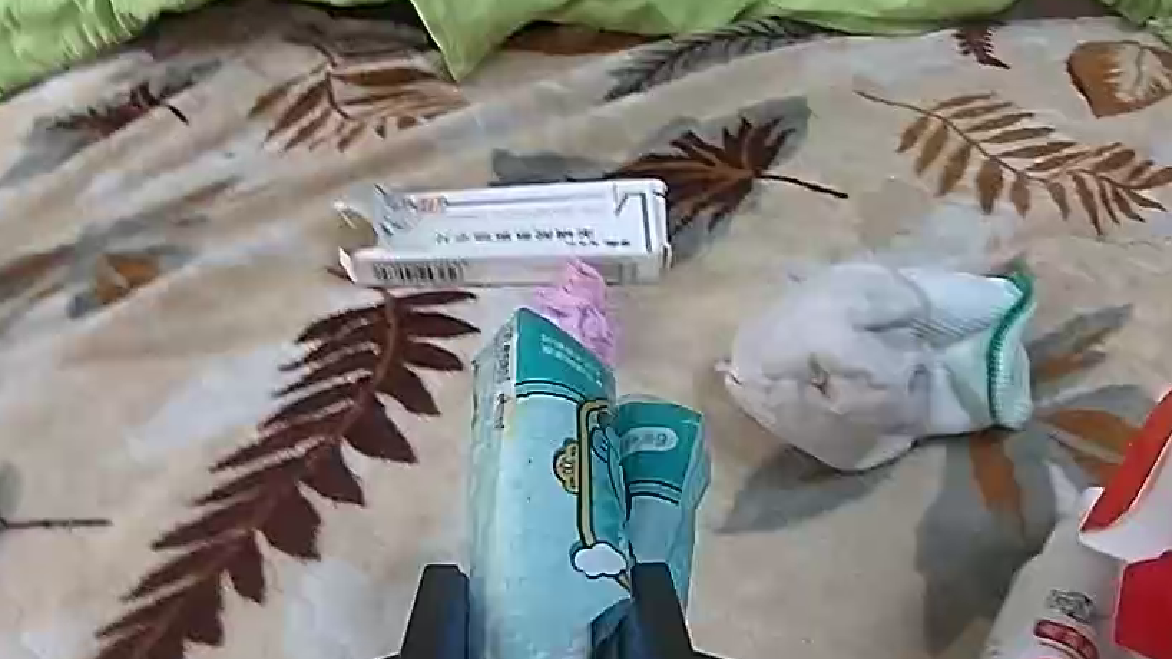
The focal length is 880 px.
> After mirroring the image left-to-right, would the green cuff sit to the left or right of the crumpled teal plastic wrapper?
Left.
> Which direction, as seen by the camera, would carry the crumpled teal plastic wrapper away from the green cuff rather than toward it: right or left?
Left.
> If the crumpled teal plastic wrapper were perfectly sharp in this shot, would any blur on the green cuff come from it being in front of the focus or behind the focus?
Behind the focus.
